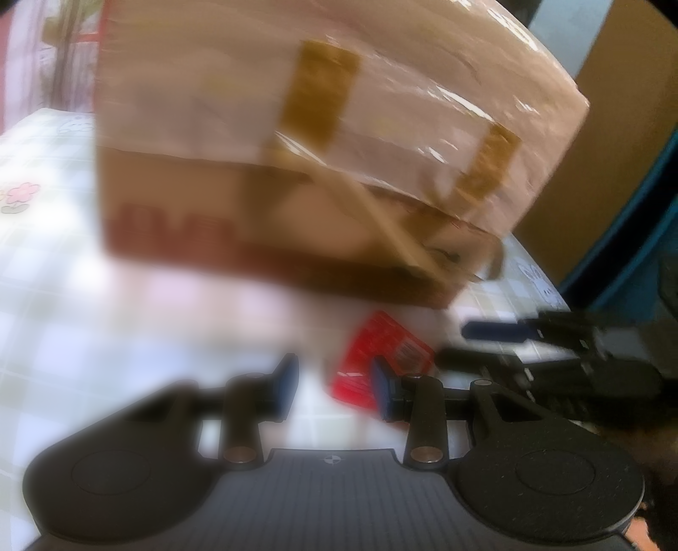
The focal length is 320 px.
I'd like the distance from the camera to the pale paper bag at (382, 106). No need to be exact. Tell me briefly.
Looks like 6 inches.
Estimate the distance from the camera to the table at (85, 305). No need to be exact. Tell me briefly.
Estimated at 7 inches.
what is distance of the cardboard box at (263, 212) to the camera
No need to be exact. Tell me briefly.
8 inches, roughly.
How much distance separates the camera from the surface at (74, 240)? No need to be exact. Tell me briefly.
Close to 8 inches.
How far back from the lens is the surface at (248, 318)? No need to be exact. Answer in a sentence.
The depth is 9 inches.
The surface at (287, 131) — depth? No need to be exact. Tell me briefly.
Close to 7 inches.
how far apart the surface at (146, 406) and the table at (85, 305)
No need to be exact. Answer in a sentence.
They're about 6 inches apart.
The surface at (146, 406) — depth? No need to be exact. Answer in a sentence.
That's 3 inches.
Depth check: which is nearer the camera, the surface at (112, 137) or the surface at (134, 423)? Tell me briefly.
The surface at (134, 423), I think.
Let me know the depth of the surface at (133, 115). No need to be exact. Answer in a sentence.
It's about 6 inches away.
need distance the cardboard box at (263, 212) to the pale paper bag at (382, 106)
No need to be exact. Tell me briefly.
Approximately 4 inches.
